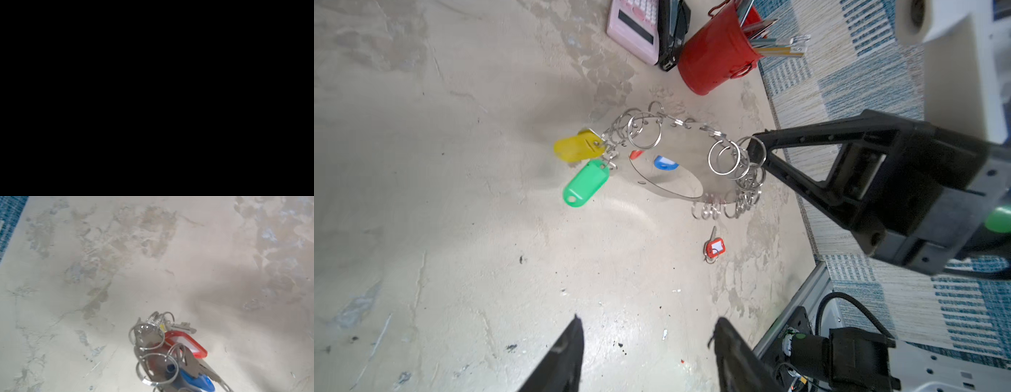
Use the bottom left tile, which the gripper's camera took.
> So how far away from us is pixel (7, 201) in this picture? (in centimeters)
About 62.3cm.
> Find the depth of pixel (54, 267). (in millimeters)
It's roughly 463mm from the lens.
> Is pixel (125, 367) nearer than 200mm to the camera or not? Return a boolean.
False
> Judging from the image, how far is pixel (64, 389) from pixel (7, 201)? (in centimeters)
Best guess: 48.8cm.
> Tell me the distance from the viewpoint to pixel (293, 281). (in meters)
I'd estimate 0.227m.
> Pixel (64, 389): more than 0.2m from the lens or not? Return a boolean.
True
